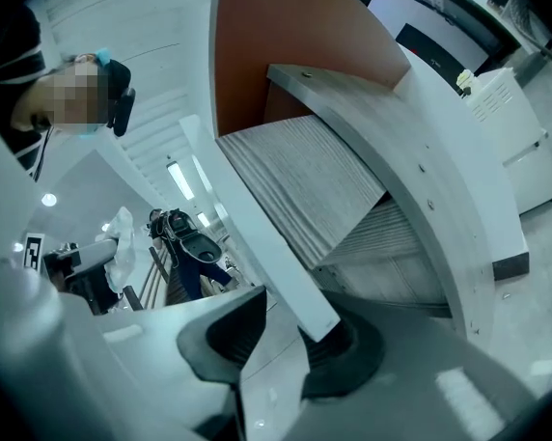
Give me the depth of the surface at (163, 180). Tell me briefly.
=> Roughly 2.48 metres from the viewpoint.
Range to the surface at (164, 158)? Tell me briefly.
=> 2.12 metres.
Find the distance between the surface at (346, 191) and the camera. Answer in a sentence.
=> The camera is 0.07 metres from the surface at (346, 191).
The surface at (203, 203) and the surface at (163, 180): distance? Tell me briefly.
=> Close to 1.63 metres.
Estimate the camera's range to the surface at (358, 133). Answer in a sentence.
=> The camera is 0.07 metres from the surface at (358, 133).
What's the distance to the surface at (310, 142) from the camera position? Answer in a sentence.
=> It's 0.08 metres away.
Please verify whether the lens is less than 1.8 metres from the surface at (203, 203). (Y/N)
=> N.
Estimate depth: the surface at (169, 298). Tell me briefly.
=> Looks like 2.99 metres.
